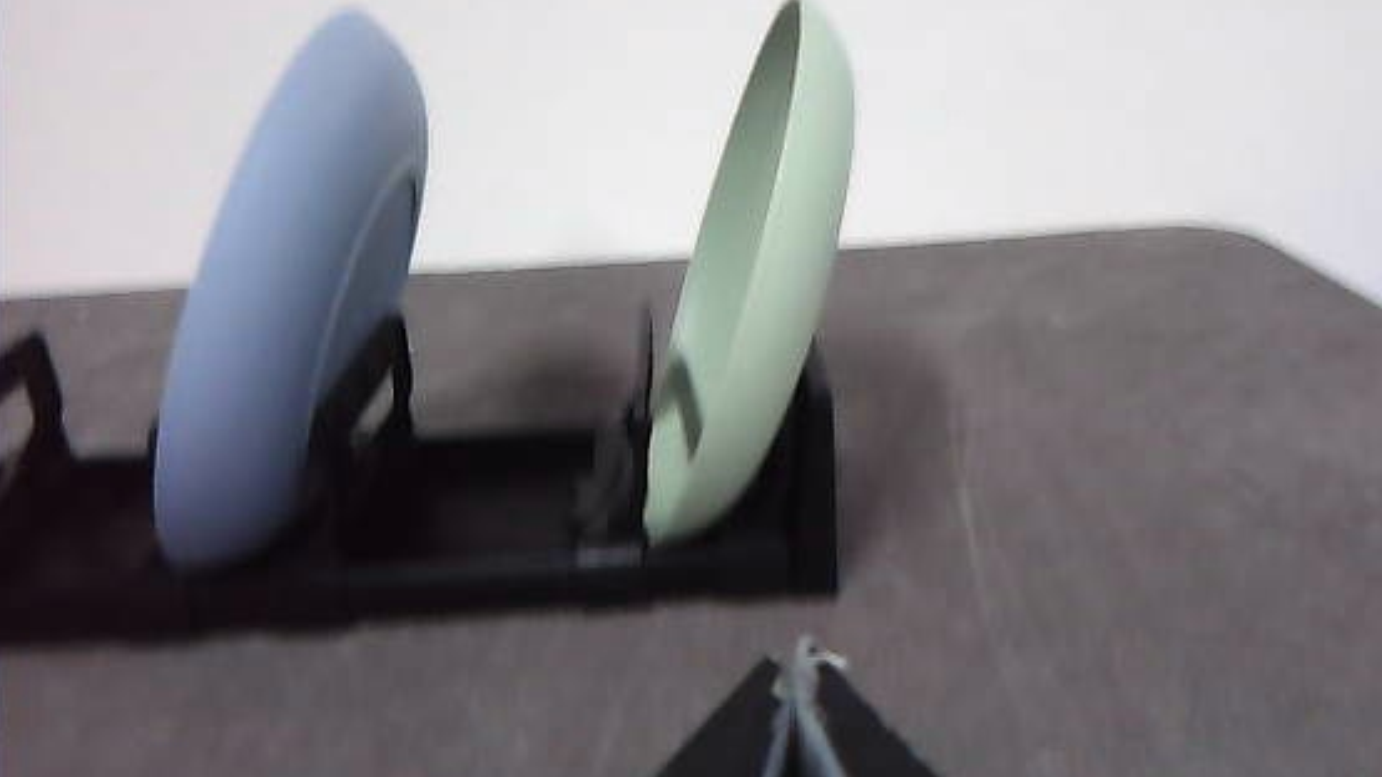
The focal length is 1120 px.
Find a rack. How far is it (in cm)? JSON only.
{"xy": [489, 531], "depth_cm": 43.1}
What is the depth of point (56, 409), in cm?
45.1
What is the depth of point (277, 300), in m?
0.312
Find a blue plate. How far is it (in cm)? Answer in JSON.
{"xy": [290, 282], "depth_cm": 31.4}
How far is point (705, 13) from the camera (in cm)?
68.3
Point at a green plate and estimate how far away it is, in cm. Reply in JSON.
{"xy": [763, 257], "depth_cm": 30.9}
